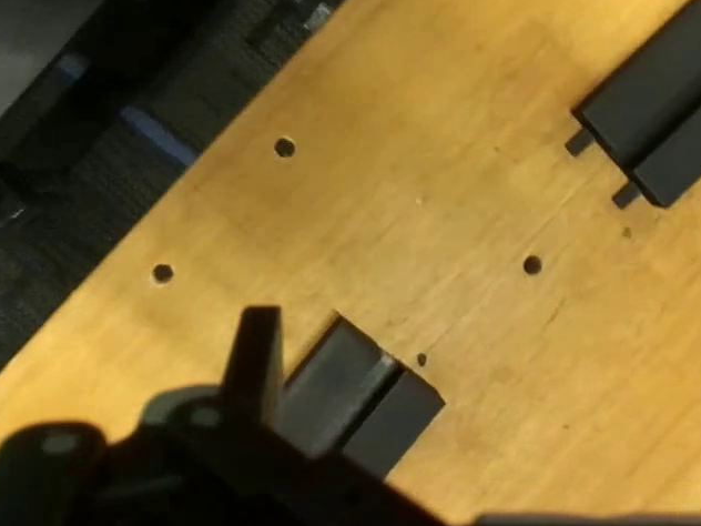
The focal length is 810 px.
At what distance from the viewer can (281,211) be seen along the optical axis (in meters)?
0.376

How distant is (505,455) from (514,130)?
0.160m

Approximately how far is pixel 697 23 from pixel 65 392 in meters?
0.336

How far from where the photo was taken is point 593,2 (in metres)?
0.373

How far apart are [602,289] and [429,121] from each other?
4.67 inches

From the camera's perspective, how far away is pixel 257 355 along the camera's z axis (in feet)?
0.439

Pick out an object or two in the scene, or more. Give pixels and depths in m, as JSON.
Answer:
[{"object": "black block", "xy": [362, 402], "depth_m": 0.383}]

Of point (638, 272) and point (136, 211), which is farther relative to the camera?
point (136, 211)

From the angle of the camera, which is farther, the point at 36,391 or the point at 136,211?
the point at 136,211

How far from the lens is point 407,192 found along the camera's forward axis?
38.1cm

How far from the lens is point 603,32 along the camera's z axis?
376 mm

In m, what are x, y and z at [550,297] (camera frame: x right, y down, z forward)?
(0.097, 0.017, 0.396)

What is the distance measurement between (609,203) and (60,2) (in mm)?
303

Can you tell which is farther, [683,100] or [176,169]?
[176,169]

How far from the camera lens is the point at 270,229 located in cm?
37.7

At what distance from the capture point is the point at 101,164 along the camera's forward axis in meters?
1.202

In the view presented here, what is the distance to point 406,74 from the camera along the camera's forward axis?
371 millimetres

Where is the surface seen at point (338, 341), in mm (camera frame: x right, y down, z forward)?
(-5, 36, 376)
